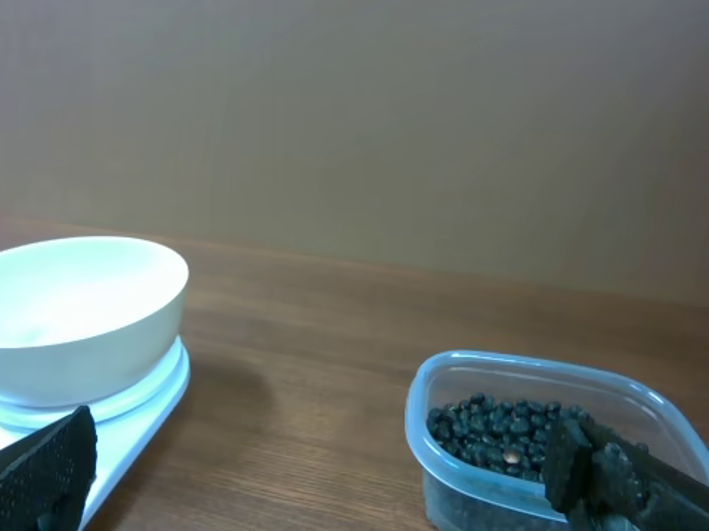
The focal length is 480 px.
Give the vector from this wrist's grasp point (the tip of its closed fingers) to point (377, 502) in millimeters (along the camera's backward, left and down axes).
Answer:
(-211, -20, 117)

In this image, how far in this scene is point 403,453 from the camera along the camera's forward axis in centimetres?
34.5

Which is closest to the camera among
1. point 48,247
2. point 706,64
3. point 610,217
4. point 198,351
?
point 48,247

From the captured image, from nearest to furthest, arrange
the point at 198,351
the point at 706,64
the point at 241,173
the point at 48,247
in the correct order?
1. the point at 48,247
2. the point at 198,351
3. the point at 706,64
4. the point at 241,173

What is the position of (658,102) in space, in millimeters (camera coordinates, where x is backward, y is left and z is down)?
(-509, -314, -169)

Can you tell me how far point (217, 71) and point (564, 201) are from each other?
44.1cm

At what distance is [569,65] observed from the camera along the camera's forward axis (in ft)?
1.670

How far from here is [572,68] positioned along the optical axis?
510mm

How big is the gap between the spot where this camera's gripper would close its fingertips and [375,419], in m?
0.294

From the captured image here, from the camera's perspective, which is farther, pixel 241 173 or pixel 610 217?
pixel 241 173

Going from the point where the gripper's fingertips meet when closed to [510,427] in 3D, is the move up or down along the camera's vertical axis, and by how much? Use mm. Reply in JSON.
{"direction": "down", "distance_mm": 65}

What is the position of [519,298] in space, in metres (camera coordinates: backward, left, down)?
(-0.579, -0.195, 0.039)

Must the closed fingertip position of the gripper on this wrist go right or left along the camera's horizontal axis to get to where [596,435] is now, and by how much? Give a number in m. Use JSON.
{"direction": "right", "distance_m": 0.048}

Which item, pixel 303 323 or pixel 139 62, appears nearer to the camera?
pixel 303 323

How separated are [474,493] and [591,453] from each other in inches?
6.82

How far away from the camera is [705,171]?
20.80 inches

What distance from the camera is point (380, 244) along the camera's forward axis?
630mm

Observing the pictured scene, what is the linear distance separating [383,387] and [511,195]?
11.64 inches

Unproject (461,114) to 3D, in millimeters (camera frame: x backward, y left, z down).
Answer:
(-547, -120, -171)

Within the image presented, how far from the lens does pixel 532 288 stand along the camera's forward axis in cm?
60.7

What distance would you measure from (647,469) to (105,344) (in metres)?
0.282

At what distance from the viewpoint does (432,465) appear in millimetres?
252

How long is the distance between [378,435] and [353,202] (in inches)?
12.96

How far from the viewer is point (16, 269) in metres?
0.363

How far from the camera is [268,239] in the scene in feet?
2.152

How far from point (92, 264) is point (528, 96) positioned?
1.541 ft
